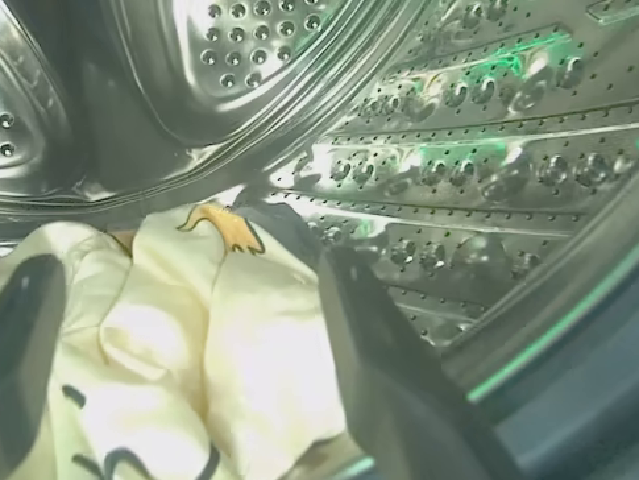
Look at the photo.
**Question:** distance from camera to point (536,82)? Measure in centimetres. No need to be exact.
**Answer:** 28

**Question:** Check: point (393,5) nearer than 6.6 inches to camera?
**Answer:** No.

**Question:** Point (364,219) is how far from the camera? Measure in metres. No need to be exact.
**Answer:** 0.34

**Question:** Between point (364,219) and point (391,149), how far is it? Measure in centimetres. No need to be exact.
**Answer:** 4

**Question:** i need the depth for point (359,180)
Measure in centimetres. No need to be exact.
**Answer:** 35

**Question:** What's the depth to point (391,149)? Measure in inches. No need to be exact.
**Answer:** 14

